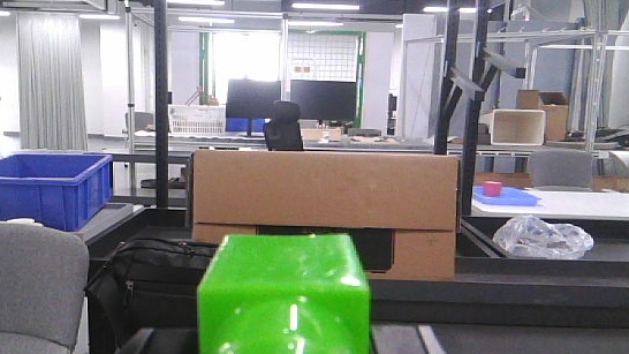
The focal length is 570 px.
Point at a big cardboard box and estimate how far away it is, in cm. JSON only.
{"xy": [394, 200], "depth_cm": 96.5}
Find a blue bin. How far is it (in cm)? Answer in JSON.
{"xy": [55, 188], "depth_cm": 152.3}
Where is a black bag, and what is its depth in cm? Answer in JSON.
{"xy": [143, 288], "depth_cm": 83.2}
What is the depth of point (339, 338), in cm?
8.7
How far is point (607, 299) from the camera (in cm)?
96.0
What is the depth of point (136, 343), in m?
0.10
